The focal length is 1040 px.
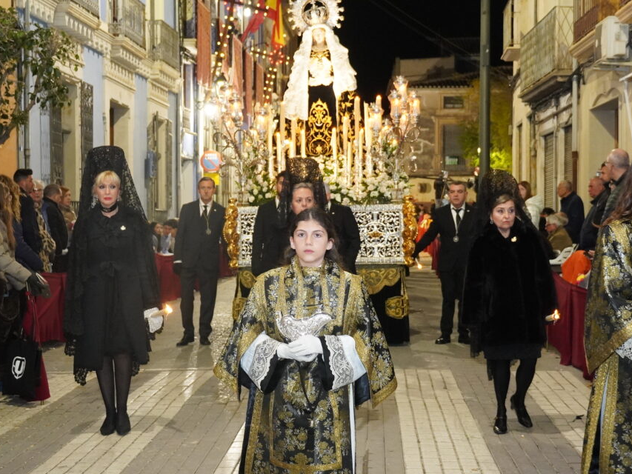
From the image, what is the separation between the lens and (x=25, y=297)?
8696 mm

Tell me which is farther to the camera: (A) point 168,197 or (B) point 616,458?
(A) point 168,197

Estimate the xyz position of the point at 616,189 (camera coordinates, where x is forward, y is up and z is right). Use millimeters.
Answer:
(8297, 373, 2378)

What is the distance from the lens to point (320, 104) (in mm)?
13886

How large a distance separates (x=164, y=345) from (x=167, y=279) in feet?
15.7

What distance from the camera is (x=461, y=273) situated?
11.9 m

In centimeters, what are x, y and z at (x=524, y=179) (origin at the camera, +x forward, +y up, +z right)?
(2798, 154, 559)

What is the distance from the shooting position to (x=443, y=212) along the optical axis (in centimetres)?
1214

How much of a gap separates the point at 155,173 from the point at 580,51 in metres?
11.3

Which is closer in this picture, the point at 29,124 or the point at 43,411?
the point at 43,411

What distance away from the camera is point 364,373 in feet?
15.4

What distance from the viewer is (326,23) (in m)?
14.1

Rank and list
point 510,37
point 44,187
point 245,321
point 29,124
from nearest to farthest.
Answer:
point 245,321
point 44,187
point 29,124
point 510,37

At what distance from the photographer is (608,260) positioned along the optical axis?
4898mm

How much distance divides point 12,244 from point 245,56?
2909cm

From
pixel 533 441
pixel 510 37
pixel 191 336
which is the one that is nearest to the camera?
pixel 533 441

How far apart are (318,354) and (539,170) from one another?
2243cm

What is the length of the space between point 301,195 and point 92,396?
283cm

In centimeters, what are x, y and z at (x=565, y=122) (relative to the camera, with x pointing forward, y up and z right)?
(2215, 242, 529)

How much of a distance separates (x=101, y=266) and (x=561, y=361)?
5.19 m

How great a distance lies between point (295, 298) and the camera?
4788 millimetres

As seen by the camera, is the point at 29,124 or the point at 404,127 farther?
the point at 29,124

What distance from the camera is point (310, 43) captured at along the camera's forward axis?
14.0m
